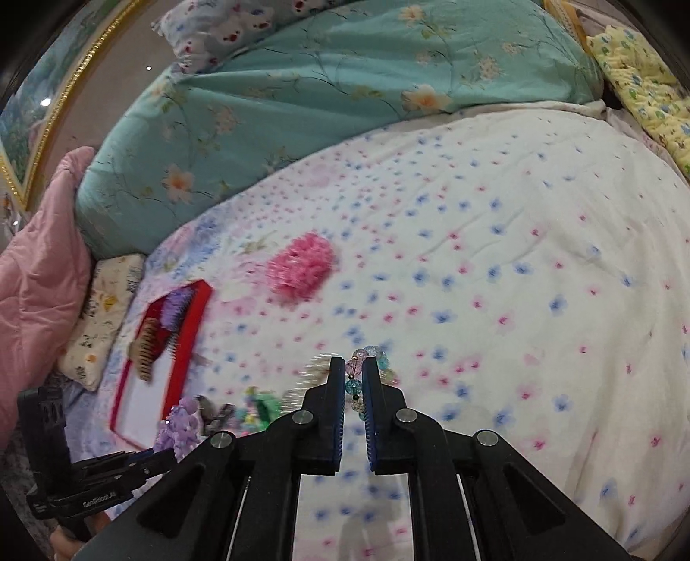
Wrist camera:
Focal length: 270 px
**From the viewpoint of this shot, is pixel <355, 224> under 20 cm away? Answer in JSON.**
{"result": false}

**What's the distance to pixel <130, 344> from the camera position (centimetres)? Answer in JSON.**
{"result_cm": 36.4}

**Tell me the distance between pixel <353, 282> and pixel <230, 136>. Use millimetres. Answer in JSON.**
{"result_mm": 427}

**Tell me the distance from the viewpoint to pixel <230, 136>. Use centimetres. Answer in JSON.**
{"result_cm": 43.3}

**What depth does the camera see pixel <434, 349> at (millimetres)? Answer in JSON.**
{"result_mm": 189}

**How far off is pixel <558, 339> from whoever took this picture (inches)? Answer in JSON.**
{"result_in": 5.6}

